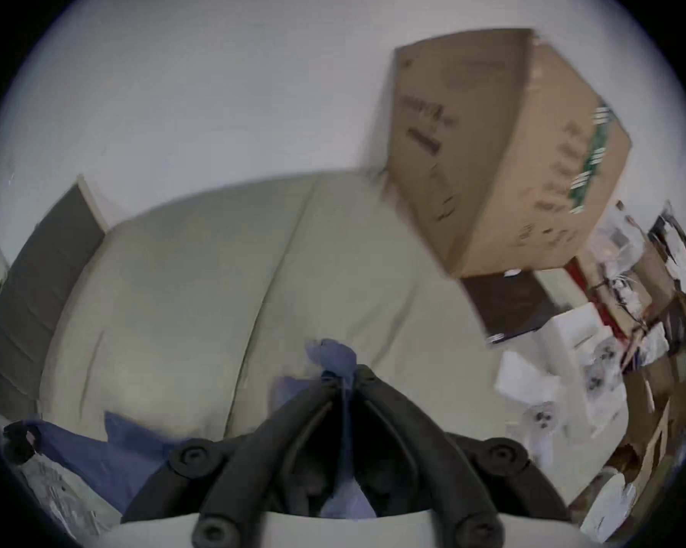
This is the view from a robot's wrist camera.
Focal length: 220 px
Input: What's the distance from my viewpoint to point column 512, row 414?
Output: 244 mm
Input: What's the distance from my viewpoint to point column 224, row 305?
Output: 403 mm
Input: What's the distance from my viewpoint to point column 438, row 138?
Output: 415 mm
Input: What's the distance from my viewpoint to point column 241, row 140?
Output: 667 mm
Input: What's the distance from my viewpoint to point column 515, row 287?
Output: 423 mm
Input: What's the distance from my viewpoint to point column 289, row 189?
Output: 714 mm
